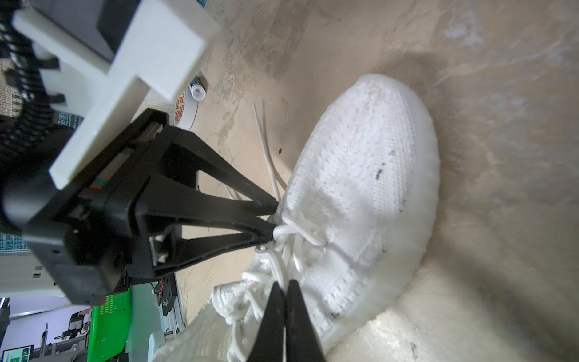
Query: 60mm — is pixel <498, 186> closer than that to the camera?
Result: No
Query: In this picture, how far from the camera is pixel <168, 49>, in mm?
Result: 69
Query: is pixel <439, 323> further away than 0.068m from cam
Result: Yes
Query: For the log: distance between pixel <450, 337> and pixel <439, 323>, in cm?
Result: 0.6
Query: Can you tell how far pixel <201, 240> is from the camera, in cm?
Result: 14.1
